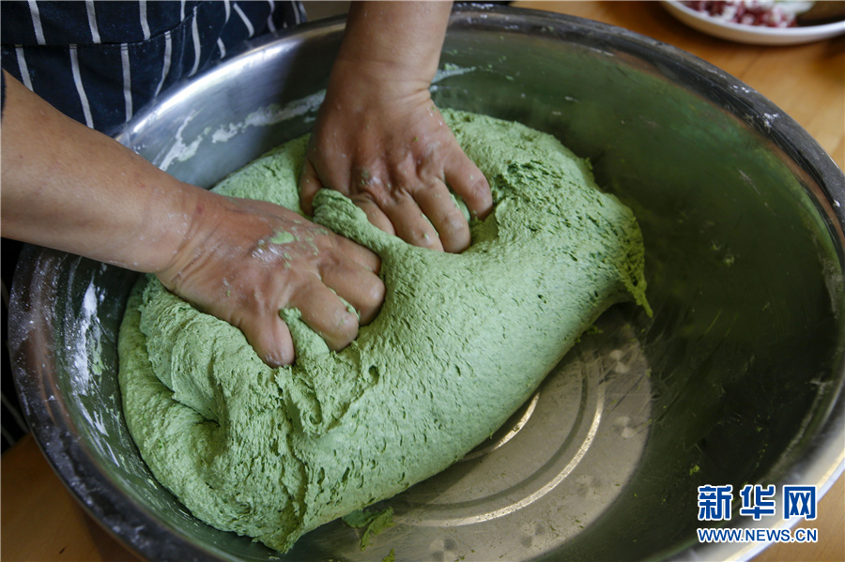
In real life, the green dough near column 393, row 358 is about 14.2in long.
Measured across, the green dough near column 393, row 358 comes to 9.4in.
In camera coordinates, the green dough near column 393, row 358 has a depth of 17.4in.
